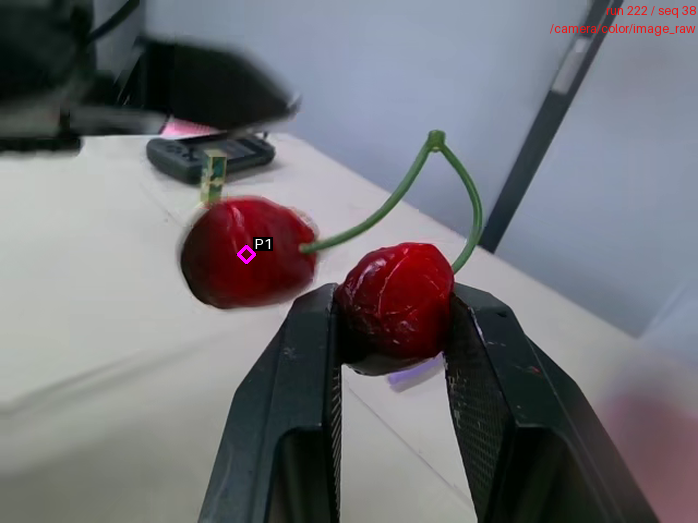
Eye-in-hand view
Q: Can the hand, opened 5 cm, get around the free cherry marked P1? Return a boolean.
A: true
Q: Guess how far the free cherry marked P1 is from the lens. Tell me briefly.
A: Depth: 8.9 cm.
